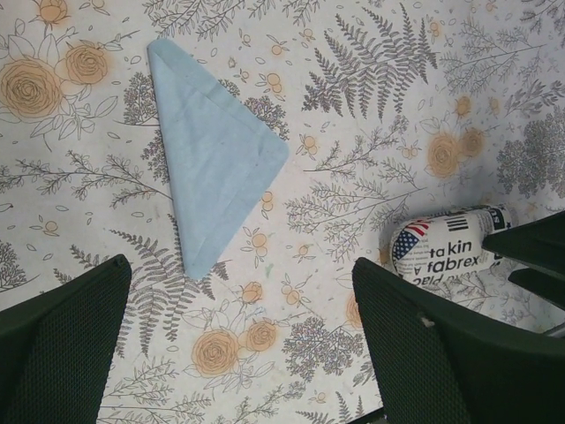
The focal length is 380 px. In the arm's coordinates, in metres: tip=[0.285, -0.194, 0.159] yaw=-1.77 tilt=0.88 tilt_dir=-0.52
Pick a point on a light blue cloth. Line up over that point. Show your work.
Light blue cloth: pixel (226, 154)
Where the gripper would land: (173, 231)
Gap right in the image ~ 0.041 m
Gap up in the image ~ 0.059 m
Image right, in the arm's axes = (cos(yaw), sin(yaw)) = (cos(-1.77), sin(-1.77)) = (-0.198, -0.980)
Image up, in the arm's axes = (-sin(yaw), cos(yaw)) = (0.980, -0.198)
Move = gap right * image right + gap up * image up = 0.041 * (-0.198, -0.980) + 0.059 * (0.980, -0.198) = (0.050, -0.052) m
New position = tip + move = (0.285, -0.194) + (0.050, -0.052) = (0.335, -0.246) m
Length of the move = sqrt(0.050**2 + (-0.052)**2) = 0.072 m
Lined up before the move (within 0.02 m)? 0.072 >= 0.02, so no
